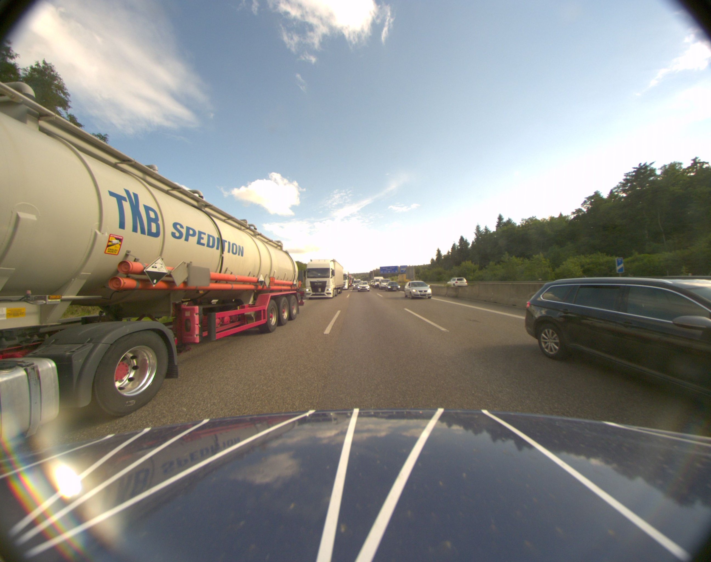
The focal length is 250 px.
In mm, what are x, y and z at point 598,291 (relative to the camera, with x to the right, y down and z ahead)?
(3707, 114, 3825)

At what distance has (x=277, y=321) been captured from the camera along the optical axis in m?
8.54

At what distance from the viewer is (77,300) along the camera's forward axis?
9.83 feet

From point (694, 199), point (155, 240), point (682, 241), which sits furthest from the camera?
point (694, 199)

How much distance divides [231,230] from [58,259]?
16.0 feet

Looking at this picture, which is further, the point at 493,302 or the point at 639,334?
the point at 493,302

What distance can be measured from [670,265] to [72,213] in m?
49.1

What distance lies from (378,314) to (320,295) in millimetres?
11851

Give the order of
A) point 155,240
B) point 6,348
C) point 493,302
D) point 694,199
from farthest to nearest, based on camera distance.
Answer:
point 694,199 > point 493,302 > point 155,240 > point 6,348

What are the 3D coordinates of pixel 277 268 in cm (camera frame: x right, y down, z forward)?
(-292, -55, 914)

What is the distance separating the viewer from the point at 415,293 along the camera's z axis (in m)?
19.9

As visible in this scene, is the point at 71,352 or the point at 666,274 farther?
the point at 666,274

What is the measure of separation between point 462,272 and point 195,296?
7249 cm

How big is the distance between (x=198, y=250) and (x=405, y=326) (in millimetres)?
6652

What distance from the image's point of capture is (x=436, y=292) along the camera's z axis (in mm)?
25092

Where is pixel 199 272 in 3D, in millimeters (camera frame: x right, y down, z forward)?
(-3026, -217, 4812)

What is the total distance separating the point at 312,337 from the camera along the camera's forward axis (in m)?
7.73

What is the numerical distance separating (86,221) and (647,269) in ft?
158

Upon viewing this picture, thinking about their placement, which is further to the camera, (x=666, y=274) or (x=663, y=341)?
(x=666, y=274)

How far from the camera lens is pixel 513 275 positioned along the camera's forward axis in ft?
158

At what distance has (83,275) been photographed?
112 inches

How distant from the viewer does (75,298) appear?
2915 millimetres

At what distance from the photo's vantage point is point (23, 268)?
2.34 m
